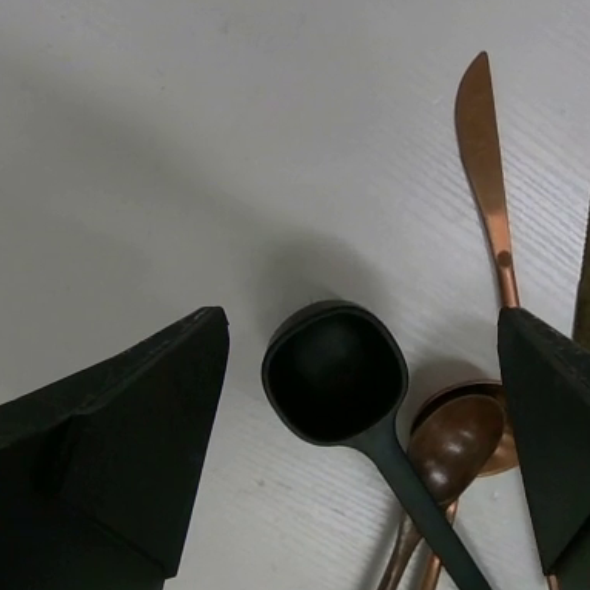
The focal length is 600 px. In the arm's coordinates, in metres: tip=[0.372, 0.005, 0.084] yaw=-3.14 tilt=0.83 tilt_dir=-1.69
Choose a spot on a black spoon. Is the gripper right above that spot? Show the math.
Black spoon: pixel (335, 373)
Spot straight below the gripper: (343, 293)
Gap right in the picture ≈ -0.003 m
Gap up in the picture ≈ -0.028 m
Picture right, in the arm's axes = (cos(yaw), sin(yaw)) = (cos(-3.14), sin(-3.14)) = (-1.000, -0.002)
Picture up, in the arm's axes = (-sin(yaw), cos(yaw)) = (0.002, -1.000)
Move = gap right × picture right + gap up × picture up = -0.003 × (-1.000, -0.002) + (-0.028) × (0.002, -1.000) = (0.003, 0.028) m
Goal = tip + move = (0.372, 0.005) + (0.003, 0.028) = (0.375, 0.033) m
Distance to move = √(0.003² + 0.028²) = 0.028 m
Lined up (within 0.02 m)? 0.028 ≥ 0.02, so no
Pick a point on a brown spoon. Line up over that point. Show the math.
Brown spoon: pixel (455, 442)
Spot straight below the gripper: (343, 293)
Gap right in the picture ≈ 0.038 m
Gap up in the picture ≈ -0.053 m
Picture right, in the arm's axes = (cos(yaw), sin(yaw)) = (cos(-3.14), sin(-3.14)) = (-1.000, -0.002)
Picture up, in the arm's axes = (-sin(yaw), cos(yaw)) = (0.002, -1.000)
Move = gap right × picture right + gap up × picture up = 0.038 × (-1.000, -0.002) + (-0.053) × (0.002, -1.000) = (-0.038, 0.053) m
Goal = tip + move = (0.372, 0.005) + (-0.038, 0.053) = (0.334, 0.058) m
Distance to move = √((-0.038)² + 0.053²) = 0.065 m
Already lined up (within 0.02 m)? 0.065 ≥ 0.02, so no
